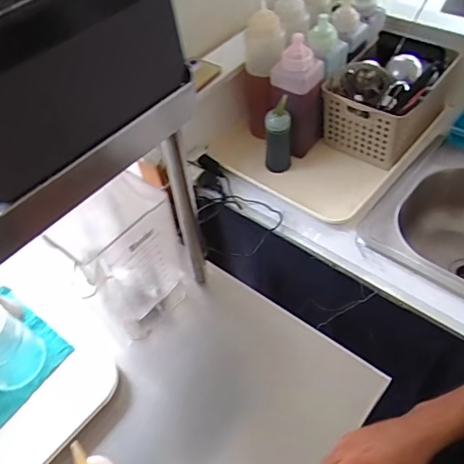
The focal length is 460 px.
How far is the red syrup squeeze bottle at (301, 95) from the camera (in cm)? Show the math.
Opposite edges: (299, 33), (293, 156)
Real size ≈ 25.0 cm
Size in the image = sqrt((299 - 293)^2 + (156 - 33)^2) = 123 px
Depth = focal length * real size / size in the image = 460 * 25.0 / 123 = 93.5 cm
